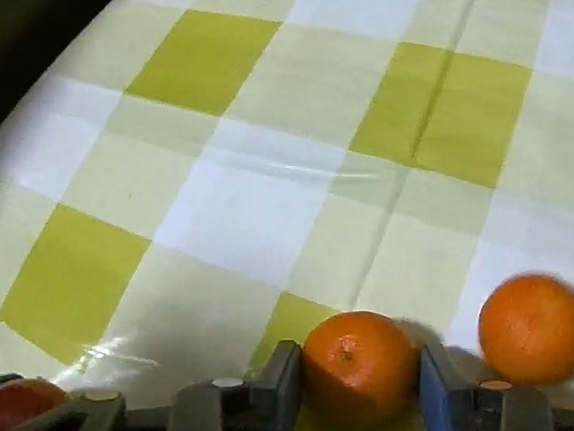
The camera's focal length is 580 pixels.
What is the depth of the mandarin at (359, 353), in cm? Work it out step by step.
Physical span ~ 2.8 cm
Edge pixels: (359, 312), (359, 425)
Apparent span = 425 - 312 = 113 px
Depth = focal length * physical span / apparent span = 580 * 2.8 / 113 = 14.4 cm
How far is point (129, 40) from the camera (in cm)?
26.0
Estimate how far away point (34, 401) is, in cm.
14.5
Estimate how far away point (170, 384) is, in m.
0.18
